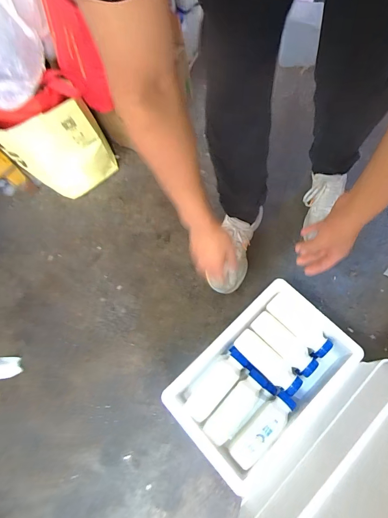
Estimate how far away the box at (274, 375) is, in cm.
65.1
